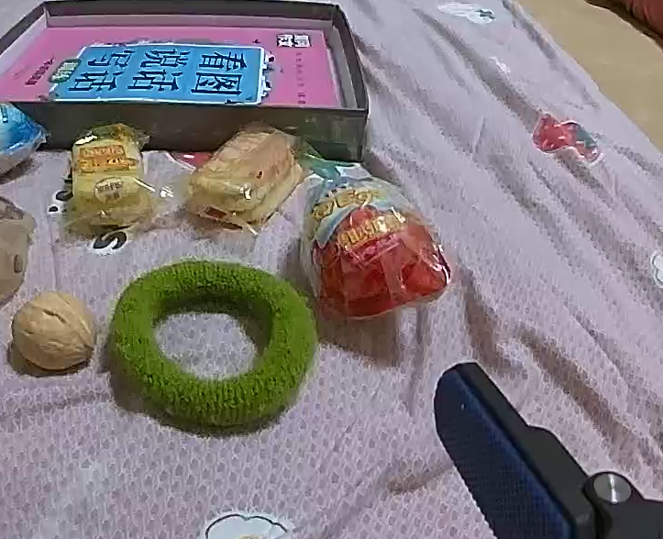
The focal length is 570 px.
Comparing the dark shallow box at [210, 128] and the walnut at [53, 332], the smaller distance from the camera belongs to the walnut.
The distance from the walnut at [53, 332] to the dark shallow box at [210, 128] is 195 mm.
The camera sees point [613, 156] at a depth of 400 mm.
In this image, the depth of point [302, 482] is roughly 186 mm.
